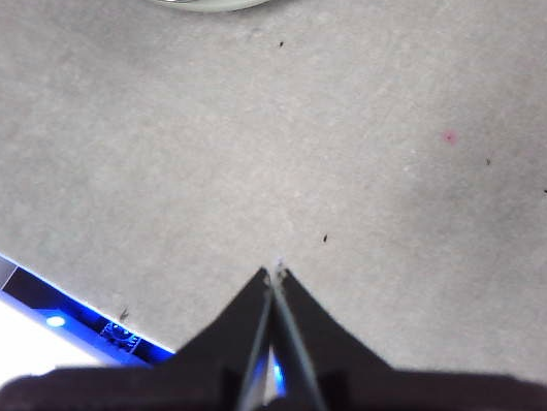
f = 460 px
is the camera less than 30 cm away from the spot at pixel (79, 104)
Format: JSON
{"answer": false}
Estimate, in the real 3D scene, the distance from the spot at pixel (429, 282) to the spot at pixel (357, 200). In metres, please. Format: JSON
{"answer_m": 0.085}
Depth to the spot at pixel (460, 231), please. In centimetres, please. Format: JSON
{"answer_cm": 37.5}
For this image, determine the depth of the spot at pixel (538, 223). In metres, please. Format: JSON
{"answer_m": 0.378}
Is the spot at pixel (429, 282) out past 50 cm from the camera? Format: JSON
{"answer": false}
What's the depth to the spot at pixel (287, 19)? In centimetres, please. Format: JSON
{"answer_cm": 39.2}
